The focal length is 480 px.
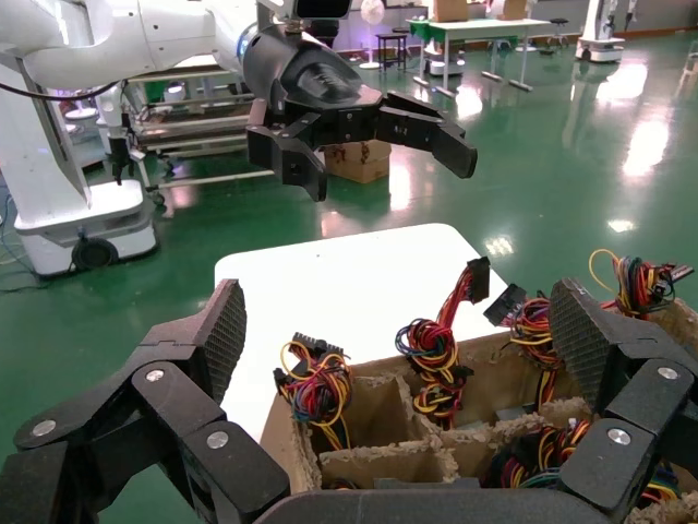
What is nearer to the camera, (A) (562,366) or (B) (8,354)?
(A) (562,366)

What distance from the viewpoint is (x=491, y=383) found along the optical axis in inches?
17.48

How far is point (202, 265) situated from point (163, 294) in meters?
0.228

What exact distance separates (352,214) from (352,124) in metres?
2.115

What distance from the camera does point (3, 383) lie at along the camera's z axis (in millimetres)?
1562

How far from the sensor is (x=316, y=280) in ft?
3.152

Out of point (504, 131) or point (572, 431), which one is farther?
point (504, 131)

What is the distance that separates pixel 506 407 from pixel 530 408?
2.3cm

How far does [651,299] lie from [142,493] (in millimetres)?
1263

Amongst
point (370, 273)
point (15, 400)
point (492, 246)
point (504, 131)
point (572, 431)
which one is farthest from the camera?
point (504, 131)

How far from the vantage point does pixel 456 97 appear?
164.55 inches

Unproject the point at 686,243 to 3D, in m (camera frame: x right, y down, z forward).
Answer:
(1.521, -0.082, 2.079)

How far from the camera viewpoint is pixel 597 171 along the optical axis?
2756 mm

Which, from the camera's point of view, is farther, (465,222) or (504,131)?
(504,131)

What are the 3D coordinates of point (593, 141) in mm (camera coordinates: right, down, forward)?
(1658, -817, 3161)

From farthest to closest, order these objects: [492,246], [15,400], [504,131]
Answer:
[504,131]
[492,246]
[15,400]

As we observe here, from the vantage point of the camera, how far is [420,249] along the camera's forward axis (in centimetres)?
103.8

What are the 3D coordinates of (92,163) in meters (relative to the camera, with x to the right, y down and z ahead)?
(-1.617, -0.623, 3.040)

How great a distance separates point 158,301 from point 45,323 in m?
0.409

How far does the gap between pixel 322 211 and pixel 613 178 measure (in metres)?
1.677

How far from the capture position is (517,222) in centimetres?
230.0

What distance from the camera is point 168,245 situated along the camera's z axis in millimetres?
2277

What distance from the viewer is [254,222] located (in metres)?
2.427
